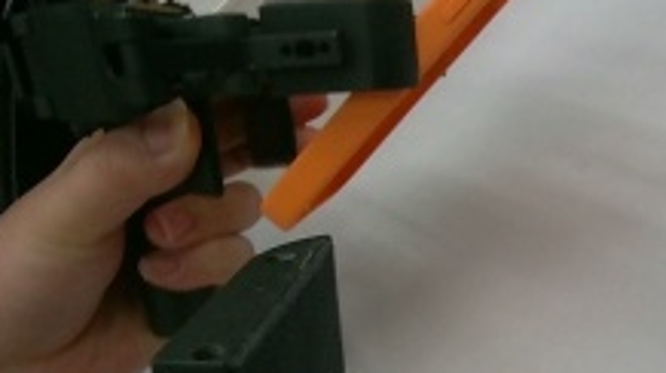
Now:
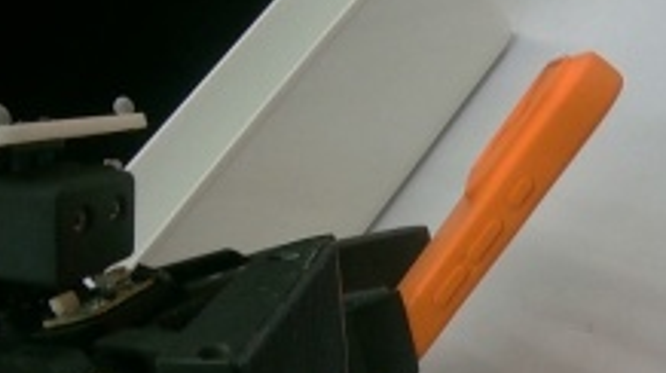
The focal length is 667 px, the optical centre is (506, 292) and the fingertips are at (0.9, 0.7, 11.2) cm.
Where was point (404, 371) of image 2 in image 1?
[409, 87]
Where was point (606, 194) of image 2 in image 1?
[604, 44]
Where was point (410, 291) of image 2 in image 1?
[421, 6]
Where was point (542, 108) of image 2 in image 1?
out of view
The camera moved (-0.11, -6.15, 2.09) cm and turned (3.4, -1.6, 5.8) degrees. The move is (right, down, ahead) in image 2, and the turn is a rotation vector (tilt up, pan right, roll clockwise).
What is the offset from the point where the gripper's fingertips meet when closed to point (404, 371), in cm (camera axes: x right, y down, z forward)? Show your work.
Match in image 1: (409, 87)
Lens distortion: small
Without the rotation = (409, 87) rotated by (-3.4, 1.6, -5.8) degrees = (411, 140)
Parallax in y = 140 − 371 = -231 px
Pixels from centre = 140 − 292 = -152 px
Depth = (focal length × move down − pixels from centre × move ahead) ÷ parallax = (667 × (-6.15) − (-152) × 2.09) ÷ (-231) = (-4102.05 − (-317.68)) ÷ (-231) = -3784.37 ÷ (-231) = 16.4 cm
Right of the camera = (x − centre x) × depth ÷ focal length = (404 − 506) × 16.4 ÷ 667 = -2.5 cm
Down from the camera = (y − centre y) × depth ÷ focal length = (371 − 292) × 16.4 ÷ 667 = 1.9 cm
Offset = (right, down, depth) − fingertips = (-2.5, 1.9, 16.4) − (0.9, 0.7, 11.2) = (-3.4, 1.2, 5.2) cm
Would the fingertips close on that exact spot? no
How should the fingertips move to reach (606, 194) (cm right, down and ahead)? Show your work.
Match in image 1: (604, 44)
Lens distortion: small
Without the rotation = (604, 44) rotated by (-3.4, 1.6, -5.8) degrees = (598, 78)
Parallax in y = 78 − 194 = -116 px
Pixels from centre = 78 − 292 = -214 px
Depth = (focal length × move down − pixels from centre × move ahead) ÷ parallax = (667 × (-6.15) − (-214) × 2.09) ÷ (-116) = (-4102.05 − (-447.26)) ÷ (-116) = -3654.79 ÷ (-116) = 31.5 cm
Right of the camera = (x − centre x) × depth ÷ focal length = (606 − 506) × 31.5 ÷ 667 = 4.7 cm
Down from the camera = (y − centre y) × depth ÷ focal length = (194 − 292) × 31.5 ÷ 667 = -4.6 cm
Offset = (right, down, depth) − fingertips = (4.7, -4.6, 31.5) − (0.9, 0.7, 11.2) = (3.8, -5.3, 20.3) cm
Would the fingertips close on that exact spot? no
